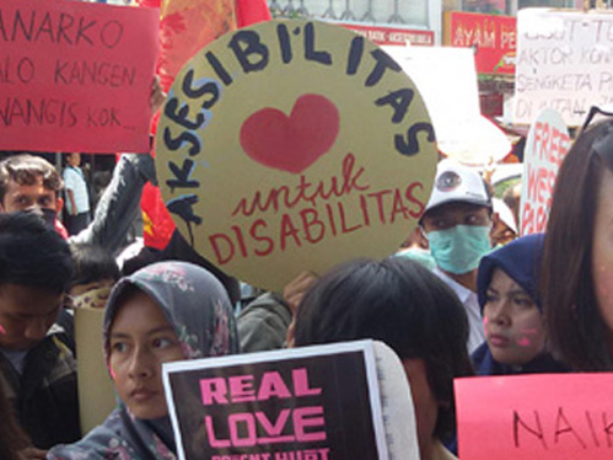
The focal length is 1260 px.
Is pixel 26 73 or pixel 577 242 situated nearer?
pixel 577 242

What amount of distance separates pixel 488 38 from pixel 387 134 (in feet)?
70.9

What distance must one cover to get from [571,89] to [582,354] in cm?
480

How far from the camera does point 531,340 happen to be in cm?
284

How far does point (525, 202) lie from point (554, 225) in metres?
2.24

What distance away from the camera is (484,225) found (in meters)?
4.15

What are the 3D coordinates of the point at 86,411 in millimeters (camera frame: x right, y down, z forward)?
(-497, 410, 2826)

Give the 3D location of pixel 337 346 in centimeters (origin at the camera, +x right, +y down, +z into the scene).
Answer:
(4, 16, 169)

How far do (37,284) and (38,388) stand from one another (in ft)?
0.89

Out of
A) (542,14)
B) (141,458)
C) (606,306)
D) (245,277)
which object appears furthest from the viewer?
(542,14)

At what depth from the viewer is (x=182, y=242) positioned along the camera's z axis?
380 cm

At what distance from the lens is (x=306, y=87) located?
3.00 meters

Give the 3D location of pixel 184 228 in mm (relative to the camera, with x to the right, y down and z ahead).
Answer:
(-281, -4, 2905)

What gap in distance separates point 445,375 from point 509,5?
2534 cm

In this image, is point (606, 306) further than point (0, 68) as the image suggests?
No

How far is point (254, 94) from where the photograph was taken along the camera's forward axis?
2998 millimetres

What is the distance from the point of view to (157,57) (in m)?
4.05

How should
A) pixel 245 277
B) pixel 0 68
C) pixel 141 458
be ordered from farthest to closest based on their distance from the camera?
pixel 0 68
pixel 245 277
pixel 141 458

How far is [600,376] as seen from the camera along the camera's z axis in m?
1.49

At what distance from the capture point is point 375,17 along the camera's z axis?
2257cm

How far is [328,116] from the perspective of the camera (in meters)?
2.99

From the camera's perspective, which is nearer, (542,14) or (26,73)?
(26,73)

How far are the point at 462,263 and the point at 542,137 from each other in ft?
1.59
